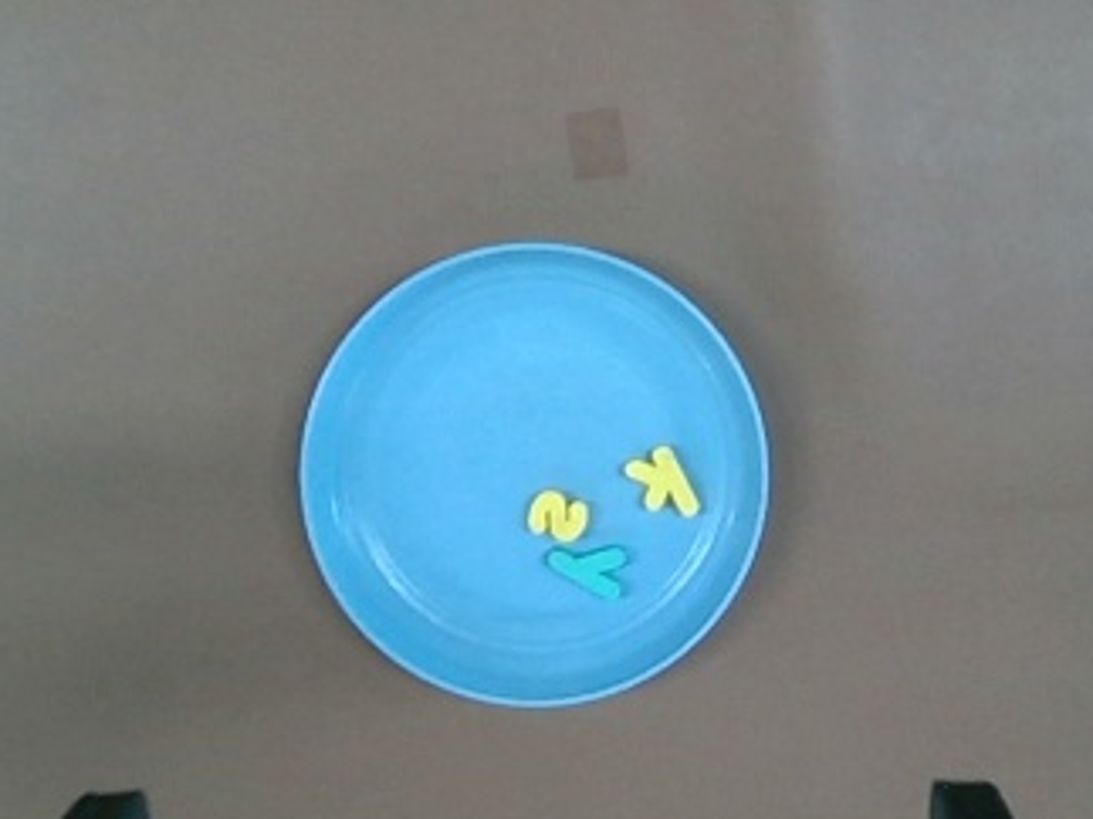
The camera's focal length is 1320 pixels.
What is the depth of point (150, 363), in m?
0.572
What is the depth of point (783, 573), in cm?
58.1
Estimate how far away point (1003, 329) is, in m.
0.578
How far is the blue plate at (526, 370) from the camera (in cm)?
56.0
